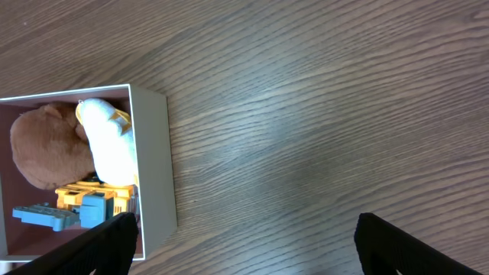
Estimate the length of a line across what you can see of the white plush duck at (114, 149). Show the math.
True span ≈ 11.6 cm
Endpoints: (97, 99), (127, 185)
Span in pixels = √((127 − 97)² + (185 − 99)²) = 91 px
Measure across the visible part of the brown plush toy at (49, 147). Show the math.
True span ≈ 9.9 cm
Endpoints: (37, 109), (62, 185)
Span in pixels = √((62 − 37)² + (185 − 109)²) = 80 px
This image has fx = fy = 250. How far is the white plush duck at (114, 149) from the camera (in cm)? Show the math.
Distance = focal length × true span ÷ span in pixels = 250 × 11.6 ÷ 91 = 31.9 cm
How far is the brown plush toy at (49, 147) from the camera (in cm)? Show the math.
Distance = focal length × true span ÷ span in pixels = 250 × 9.9 ÷ 80 = 30.9 cm
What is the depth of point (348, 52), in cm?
32.3
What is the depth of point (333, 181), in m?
0.328
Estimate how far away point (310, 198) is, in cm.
33.3
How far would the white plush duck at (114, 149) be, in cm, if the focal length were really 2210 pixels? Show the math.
Distance = focal length × true span ÷ span in pixels = 2210 × 11.6 ÷ 91 = 281.7 cm
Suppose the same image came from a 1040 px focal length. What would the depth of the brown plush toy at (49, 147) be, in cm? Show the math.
Distance = focal length × true span ÷ span in pixels = 1040 × 9.9 ÷ 80 = 128.7 cm
